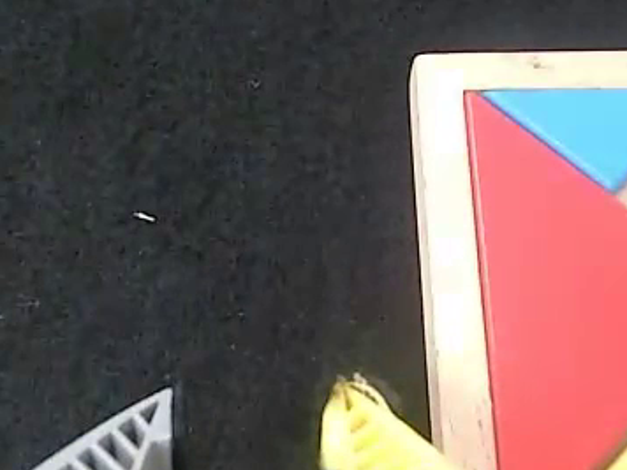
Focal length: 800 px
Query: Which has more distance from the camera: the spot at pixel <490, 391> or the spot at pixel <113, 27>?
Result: spot at pixel <113, 27>
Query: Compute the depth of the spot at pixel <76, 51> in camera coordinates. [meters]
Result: 0.187
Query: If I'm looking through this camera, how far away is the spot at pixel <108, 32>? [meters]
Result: 0.189
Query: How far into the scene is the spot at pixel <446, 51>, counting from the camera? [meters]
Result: 0.189
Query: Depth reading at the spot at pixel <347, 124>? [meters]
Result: 0.181
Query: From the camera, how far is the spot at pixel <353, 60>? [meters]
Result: 0.188
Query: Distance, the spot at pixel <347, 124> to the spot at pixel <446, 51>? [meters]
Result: 0.029
